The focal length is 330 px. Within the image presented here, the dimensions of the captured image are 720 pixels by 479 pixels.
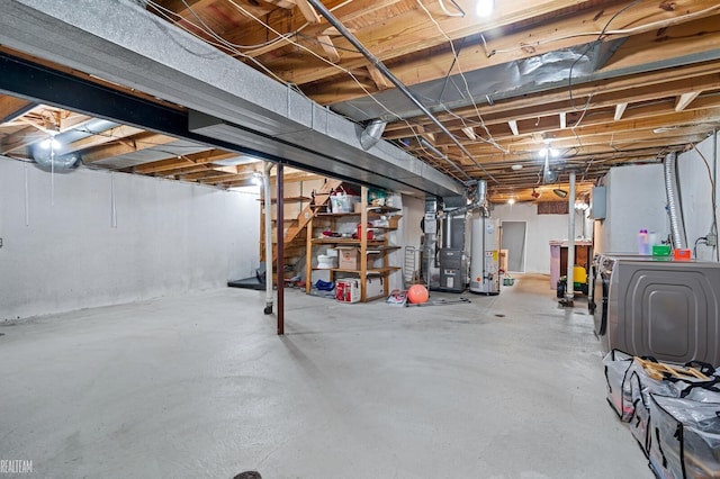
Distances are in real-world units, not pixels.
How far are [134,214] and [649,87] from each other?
6.83 metres

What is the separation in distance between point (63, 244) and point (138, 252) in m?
1.02

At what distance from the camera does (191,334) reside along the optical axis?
12.1 feet

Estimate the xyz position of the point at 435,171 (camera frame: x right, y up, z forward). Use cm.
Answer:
(117, 105, 501)

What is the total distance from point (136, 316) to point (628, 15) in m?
5.72

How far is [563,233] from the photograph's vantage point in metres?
9.61

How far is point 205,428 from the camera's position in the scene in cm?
190

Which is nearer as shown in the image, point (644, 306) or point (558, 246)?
point (644, 306)

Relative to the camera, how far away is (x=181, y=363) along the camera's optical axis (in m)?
2.86

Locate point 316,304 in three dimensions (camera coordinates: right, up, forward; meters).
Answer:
(-0.71, -1.06, 5.36)

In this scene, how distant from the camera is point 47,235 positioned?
459 centimetres

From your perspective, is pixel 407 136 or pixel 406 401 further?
pixel 407 136

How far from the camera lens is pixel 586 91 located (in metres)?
2.42

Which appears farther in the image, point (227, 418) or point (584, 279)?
point (584, 279)

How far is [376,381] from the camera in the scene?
8.27 feet

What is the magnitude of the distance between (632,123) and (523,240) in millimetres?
7263

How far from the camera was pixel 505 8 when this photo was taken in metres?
1.59

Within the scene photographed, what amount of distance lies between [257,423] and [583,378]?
2507mm

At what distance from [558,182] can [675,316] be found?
14.8ft

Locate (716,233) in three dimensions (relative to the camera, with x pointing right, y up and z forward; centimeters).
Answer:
(326, 6, 298)

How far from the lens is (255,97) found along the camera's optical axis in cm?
206

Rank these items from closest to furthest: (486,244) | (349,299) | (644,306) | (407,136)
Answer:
(644,306), (407,136), (349,299), (486,244)

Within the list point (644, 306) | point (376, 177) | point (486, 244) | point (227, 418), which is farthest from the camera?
point (486, 244)
